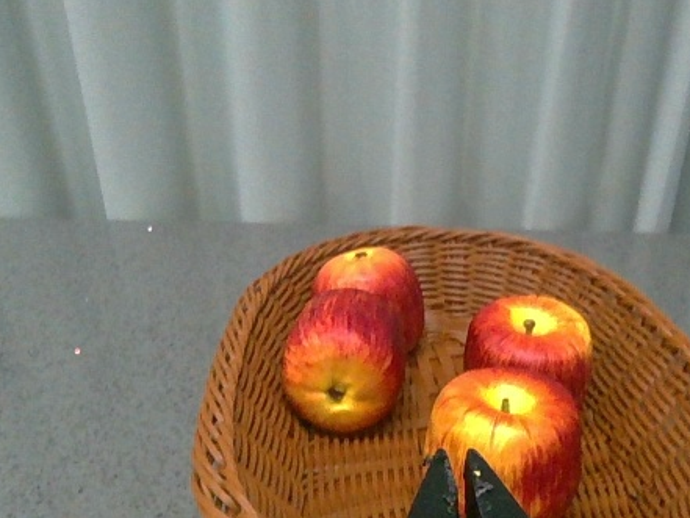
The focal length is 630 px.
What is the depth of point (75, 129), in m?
0.643
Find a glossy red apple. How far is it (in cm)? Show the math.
Position in the image: (535, 334)
Edge pixels: (472, 321), (590, 358)
Size in the image = sqrt((590 - 472)**2 + (358 - 321)**2) = 124 px
Physical size ~ 6.3 cm
Depth = focal length * physical size / size in the image = 630 * 6.3 / 124 = 32.0 cm
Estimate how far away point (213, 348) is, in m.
0.433
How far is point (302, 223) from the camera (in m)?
0.677
